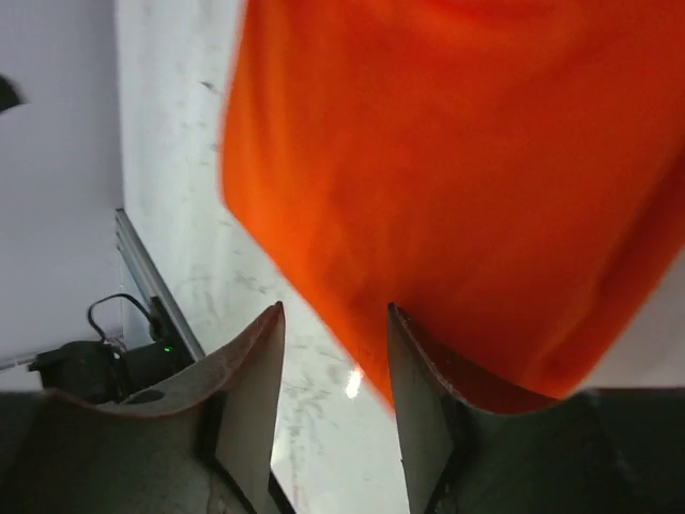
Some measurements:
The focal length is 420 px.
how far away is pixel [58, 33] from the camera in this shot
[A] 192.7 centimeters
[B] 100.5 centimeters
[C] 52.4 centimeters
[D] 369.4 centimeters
C
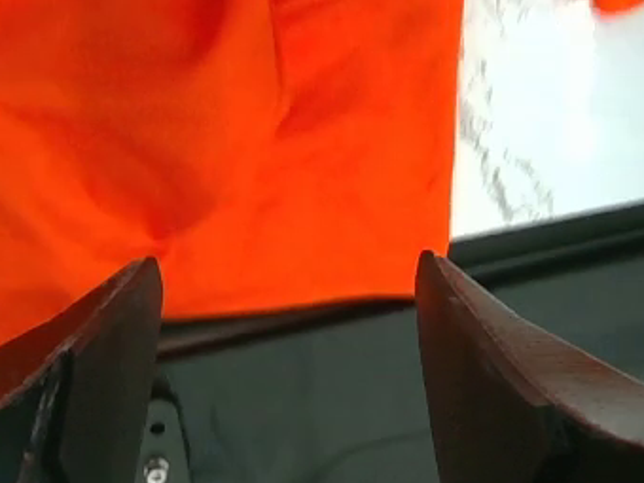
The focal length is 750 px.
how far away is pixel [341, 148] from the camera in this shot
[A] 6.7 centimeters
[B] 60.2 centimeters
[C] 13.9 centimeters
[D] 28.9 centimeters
D
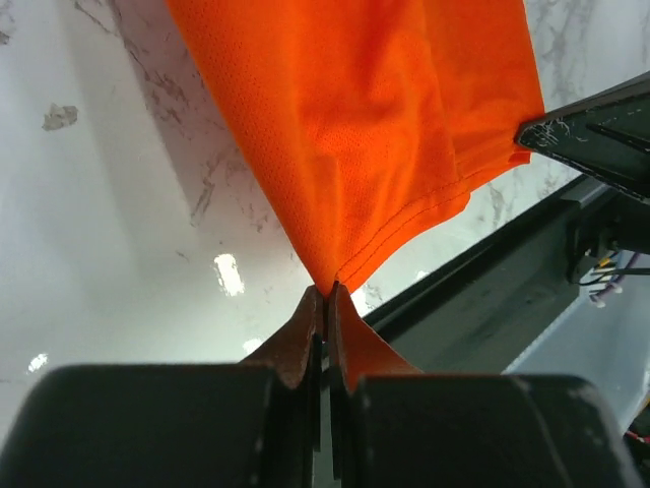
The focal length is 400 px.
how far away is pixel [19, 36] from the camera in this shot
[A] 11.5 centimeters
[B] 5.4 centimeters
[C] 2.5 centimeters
A
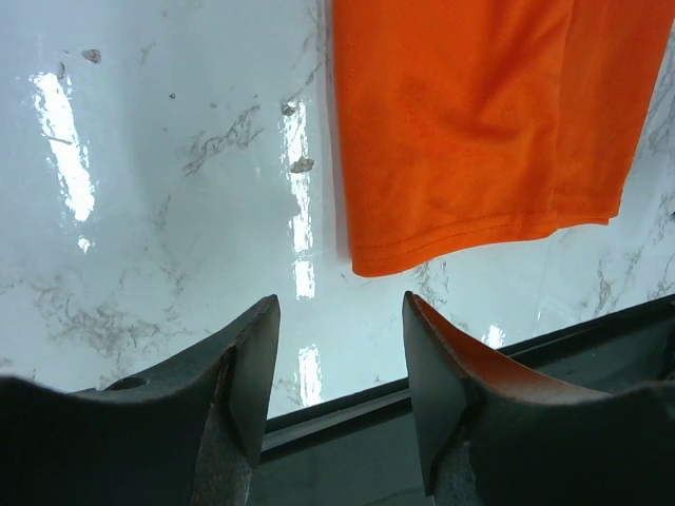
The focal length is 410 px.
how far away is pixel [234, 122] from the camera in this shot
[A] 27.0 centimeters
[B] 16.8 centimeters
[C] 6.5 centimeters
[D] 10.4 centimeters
B
